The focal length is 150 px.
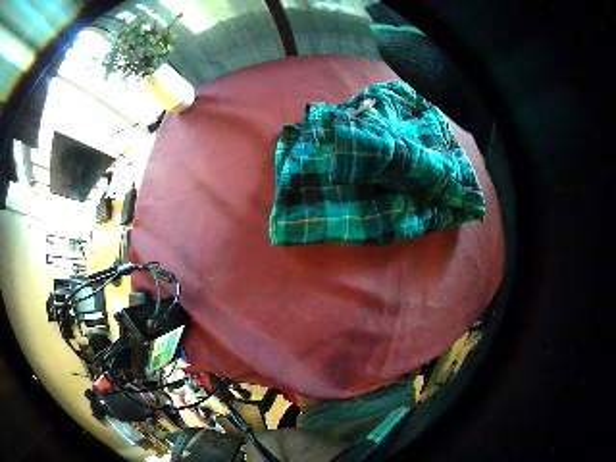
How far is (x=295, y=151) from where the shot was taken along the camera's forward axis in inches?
6.31

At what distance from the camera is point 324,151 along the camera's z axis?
161 mm

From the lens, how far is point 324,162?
0.161m

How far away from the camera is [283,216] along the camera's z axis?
0.493 ft

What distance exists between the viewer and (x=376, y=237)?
0.131 meters
